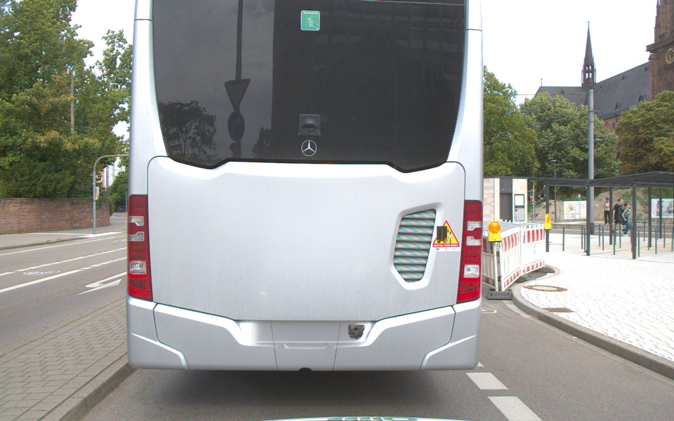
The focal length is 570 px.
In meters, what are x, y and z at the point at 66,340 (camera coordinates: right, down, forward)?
(-2.95, 1.36, 6.07)

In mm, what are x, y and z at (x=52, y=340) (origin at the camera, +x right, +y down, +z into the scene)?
(-3120, 1376, 6108)

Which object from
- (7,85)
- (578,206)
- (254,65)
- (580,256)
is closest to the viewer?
(254,65)

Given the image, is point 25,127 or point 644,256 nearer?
point 644,256

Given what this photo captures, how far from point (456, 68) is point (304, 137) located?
3.72 feet

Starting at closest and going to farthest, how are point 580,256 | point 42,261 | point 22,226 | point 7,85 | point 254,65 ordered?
point 254,65
point 580,256
point 42,261
point 22,226
point 7,85

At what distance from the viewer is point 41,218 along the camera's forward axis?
40759 mm

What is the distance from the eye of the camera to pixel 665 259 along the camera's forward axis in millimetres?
17032

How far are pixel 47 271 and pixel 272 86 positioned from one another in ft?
46.6

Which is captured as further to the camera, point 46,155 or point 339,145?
point 46,155

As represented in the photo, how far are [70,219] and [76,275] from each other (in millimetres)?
33334

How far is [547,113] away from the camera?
255 ft

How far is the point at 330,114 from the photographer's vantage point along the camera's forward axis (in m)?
3.81

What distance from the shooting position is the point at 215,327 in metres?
3.71

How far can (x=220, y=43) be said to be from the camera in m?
3.79

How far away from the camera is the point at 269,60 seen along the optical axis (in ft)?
12.5

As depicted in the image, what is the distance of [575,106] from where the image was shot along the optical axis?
78208mm

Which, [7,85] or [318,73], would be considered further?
[7,85]

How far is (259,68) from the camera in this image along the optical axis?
3724 millimetres

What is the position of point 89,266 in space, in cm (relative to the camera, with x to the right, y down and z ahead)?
(-742, 165, 1664)

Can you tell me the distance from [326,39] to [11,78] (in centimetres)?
4858

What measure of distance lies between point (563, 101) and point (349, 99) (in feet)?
264

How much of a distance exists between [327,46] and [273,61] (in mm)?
376
